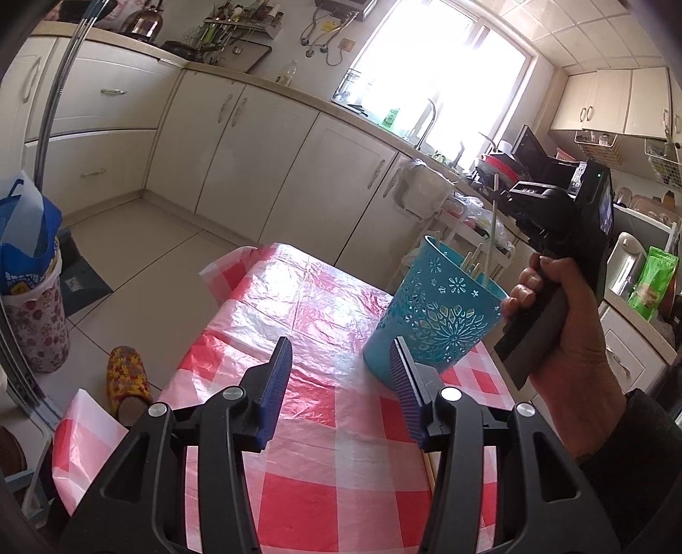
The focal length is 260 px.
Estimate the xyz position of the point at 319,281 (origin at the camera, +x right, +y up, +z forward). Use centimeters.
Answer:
(-3.2, -0.7, 41.6)

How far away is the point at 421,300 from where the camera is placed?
250mm

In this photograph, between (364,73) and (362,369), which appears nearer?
(362,369)

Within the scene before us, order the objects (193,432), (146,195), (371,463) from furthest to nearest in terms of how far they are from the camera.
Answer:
(146,195)
(371,463)
(193,432)

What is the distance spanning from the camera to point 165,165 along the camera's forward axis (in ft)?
3.367

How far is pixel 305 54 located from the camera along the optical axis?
3.911 ft

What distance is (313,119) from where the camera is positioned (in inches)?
37.64

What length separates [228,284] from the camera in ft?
1.535

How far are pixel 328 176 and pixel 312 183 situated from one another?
0.077 metres

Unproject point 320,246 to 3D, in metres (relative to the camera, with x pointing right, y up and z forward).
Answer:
(-0.087, 0.142, 1.207)

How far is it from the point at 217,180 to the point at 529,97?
215.4cm

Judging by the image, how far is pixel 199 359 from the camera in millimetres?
188

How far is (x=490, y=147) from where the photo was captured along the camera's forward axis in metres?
1.366

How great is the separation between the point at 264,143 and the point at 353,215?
511 mm

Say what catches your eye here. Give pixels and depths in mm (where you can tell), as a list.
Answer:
- holder (435, 315): 239 mm
- chopstick (493, 222)
- table (316, 469): 158 mm

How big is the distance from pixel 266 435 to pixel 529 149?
185.1 centimetres

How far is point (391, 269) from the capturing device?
1.230 m

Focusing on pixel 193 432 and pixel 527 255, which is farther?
pixel 527 255
